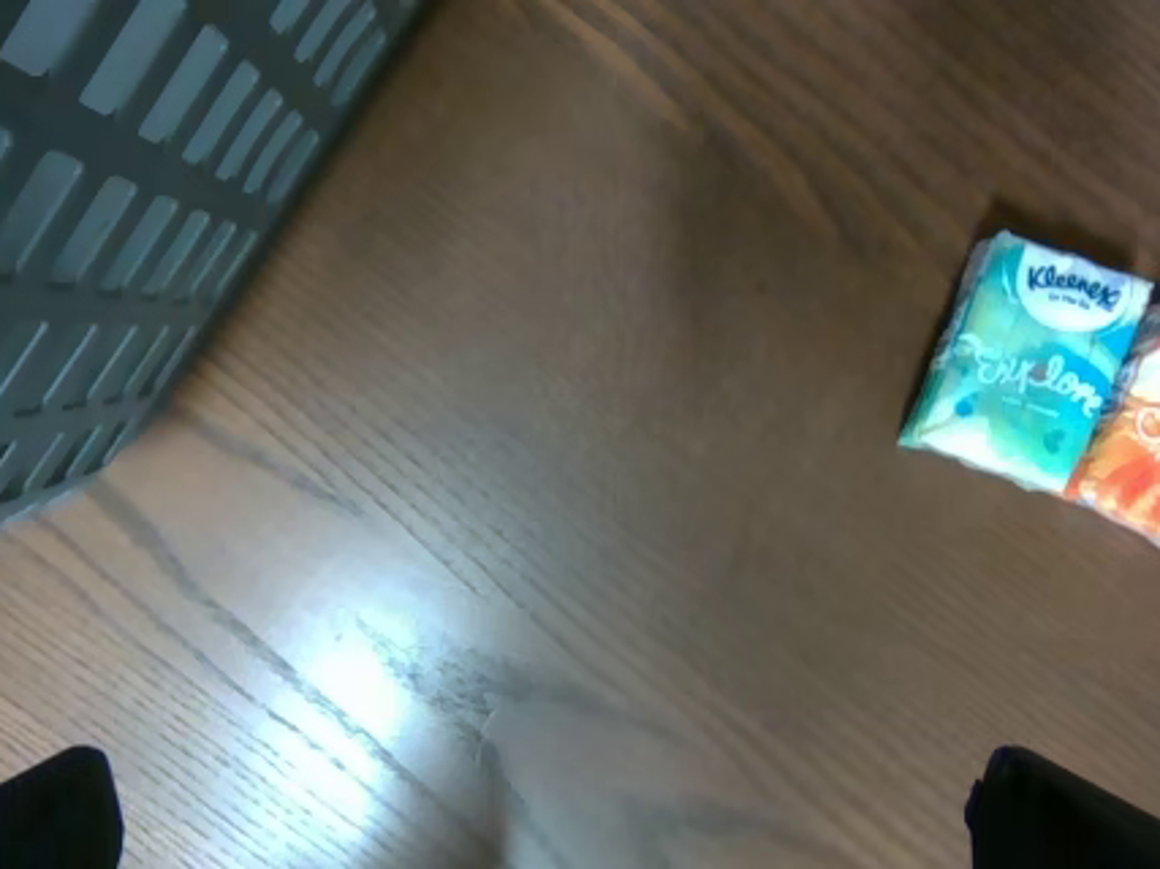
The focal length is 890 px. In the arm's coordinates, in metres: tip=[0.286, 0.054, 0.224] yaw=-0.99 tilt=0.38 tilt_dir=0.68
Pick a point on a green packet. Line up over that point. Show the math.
Green packet: pixel (1014, 397)
Where the gripper would land: (557, 532)
Error right in the image ≈ 0.148 m
Error up in the image ≈ 0.050 m
Image right, in the arm's axes = (cos(yaw), sin(yaw)) = (cos(-0.99), sin(-0.99)) = (0.549, -0.836)
Image up, in the arm's axes = (-sin(yaw), cos(yaw)) = (0.836, 0.549)
Move = error right × image right + error up × image up = 0.148 × (0.549, -0.836) + 0.050 × (0.836, 0.549) = (0.123, -0.096) m
Goal = tip + move = (0.286, 0.054) + (0.123, -0.096) = (0.409, -0.042) m
Length of the move = √(0.123² + (-0.096)²) = 0.156 m
Lined up before moving (within 0.02 m)? 0.156 ≥ 0.02, so no
